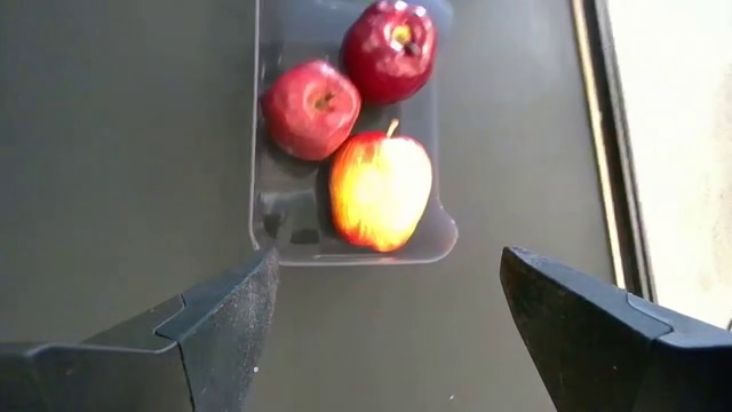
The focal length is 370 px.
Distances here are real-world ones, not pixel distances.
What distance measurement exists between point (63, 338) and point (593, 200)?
1.635 ft

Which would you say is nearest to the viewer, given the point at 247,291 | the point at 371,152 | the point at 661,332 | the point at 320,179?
the point at 661,332

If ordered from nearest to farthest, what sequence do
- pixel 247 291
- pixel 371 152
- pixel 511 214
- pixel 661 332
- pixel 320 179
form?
pixel 661 332
pixel 247 291
pixel 371 152
pixel 320 179
pixel 511 214

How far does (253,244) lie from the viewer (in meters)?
0.30

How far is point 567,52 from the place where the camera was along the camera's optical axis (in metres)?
0.41

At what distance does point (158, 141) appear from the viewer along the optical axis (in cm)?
28.5

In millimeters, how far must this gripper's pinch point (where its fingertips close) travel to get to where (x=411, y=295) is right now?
240

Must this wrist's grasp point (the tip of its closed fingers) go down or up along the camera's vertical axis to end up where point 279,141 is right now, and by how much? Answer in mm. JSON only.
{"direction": "up", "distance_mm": 63}

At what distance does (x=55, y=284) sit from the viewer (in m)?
0.27

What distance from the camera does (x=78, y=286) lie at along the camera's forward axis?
0.881 ft

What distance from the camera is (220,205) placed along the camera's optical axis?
0.976 ft

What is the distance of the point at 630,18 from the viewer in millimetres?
441

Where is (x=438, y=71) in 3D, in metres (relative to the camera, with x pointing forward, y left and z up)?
(0.359, -0.071, 0.130)

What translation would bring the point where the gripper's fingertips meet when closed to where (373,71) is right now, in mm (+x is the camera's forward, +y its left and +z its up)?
(152, 5, 113)

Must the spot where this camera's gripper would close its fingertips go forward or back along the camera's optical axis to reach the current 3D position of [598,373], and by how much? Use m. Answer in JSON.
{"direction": "back", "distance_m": 0.039}

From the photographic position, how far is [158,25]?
0.947 ft

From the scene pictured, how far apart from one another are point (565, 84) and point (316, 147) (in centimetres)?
30.8

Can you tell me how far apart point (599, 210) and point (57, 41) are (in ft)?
1.70

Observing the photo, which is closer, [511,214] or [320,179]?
[320,179]

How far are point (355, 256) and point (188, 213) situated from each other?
0.14 m

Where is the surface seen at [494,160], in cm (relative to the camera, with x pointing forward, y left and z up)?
(37.3, -13.0, 4.6)

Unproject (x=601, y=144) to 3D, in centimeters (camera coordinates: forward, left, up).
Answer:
(40.8, -26.1, 6.8)

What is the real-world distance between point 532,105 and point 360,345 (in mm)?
295

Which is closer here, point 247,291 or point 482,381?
point 247,291

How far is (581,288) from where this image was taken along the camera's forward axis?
7.7cm

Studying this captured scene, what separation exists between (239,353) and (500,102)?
1.203 feet

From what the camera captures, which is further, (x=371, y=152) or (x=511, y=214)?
(x=511, y=214)
